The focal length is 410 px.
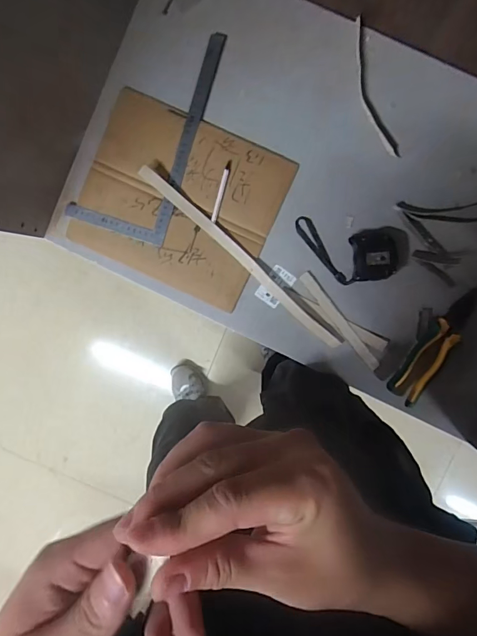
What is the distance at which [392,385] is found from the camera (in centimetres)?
64.6

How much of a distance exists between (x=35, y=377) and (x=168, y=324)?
503mm

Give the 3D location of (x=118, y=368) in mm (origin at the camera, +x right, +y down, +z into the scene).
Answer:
(-401, 168, 1369)

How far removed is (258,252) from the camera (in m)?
0.651

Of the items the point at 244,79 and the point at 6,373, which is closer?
the point at 244,79

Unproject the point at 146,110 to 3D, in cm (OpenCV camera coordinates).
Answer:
(-14.3, -32.3, 63.9)

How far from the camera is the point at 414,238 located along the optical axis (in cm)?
62.6

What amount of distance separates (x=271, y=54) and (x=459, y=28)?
25.4 centimetres

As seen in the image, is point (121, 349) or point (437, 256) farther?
point (121, 349)

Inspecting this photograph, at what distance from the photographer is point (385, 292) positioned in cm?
64.1

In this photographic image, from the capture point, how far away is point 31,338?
1390mm

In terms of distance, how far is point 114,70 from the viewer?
2.108ft

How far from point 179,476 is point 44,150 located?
0.572 meters

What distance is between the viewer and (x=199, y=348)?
4.325 ft

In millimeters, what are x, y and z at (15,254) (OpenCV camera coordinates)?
(-733, -209, 1348)

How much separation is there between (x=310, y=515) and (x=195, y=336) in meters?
1.152

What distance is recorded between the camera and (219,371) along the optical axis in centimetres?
132.3

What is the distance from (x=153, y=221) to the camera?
25.81 inches

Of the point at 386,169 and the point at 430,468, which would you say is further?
the point at 430,468

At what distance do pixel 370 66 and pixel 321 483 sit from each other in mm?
639

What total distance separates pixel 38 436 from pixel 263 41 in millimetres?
1342
